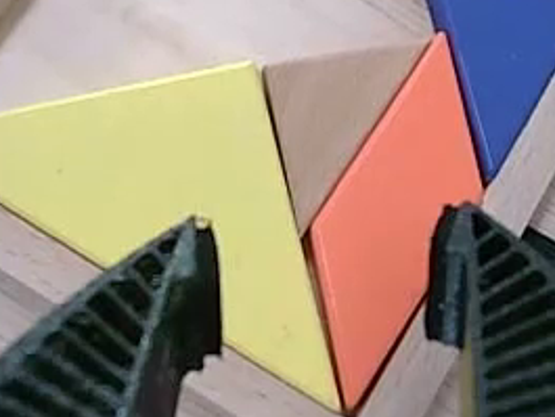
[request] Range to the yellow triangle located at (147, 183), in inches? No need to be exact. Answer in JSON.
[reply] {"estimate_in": 7}
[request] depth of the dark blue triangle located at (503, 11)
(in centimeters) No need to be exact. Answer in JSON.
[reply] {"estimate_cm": 19}
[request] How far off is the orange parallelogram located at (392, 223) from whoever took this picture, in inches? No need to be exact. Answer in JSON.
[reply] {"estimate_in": 7}
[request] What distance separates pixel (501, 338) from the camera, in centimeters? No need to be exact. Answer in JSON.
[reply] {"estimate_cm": 10}
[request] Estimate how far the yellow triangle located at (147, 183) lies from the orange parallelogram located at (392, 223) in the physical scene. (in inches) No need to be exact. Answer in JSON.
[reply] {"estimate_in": 2}
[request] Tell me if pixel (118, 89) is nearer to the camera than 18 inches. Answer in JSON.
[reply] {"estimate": true}
